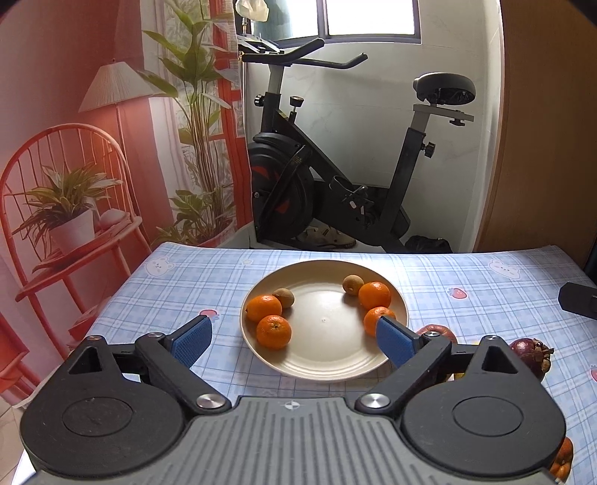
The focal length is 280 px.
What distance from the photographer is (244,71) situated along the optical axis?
1260 mm

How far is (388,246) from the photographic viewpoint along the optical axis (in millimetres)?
1050

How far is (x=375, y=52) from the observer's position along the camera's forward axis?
0.923 metres

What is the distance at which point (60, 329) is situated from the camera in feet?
1.874

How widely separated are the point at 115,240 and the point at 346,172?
3.424ft

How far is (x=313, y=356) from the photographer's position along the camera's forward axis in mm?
287

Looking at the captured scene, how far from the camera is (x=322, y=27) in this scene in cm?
106.9

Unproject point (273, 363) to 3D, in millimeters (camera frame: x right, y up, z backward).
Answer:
(-20, -116, -272)

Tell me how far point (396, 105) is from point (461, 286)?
0.955 metres

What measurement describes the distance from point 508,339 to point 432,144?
2.318ft

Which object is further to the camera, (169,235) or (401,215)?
(401,215)

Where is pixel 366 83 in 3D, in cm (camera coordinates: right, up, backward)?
(32.0, 73.0, -102.4)

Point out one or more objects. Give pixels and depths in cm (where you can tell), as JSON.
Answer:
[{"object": "dark purple mangosteen", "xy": [532, 353]}, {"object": "small brown fruit", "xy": [284, 297], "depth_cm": 34.0}, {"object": "cream plate", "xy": [328, 364], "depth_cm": 27.7}]

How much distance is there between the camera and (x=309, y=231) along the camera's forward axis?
135.9 cm

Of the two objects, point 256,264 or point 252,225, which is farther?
point 252,225

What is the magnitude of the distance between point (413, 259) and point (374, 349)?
211mm

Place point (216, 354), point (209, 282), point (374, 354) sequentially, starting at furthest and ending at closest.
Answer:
point (209, 282)
point (216, 354)
point (374, 354)

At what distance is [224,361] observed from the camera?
291mm
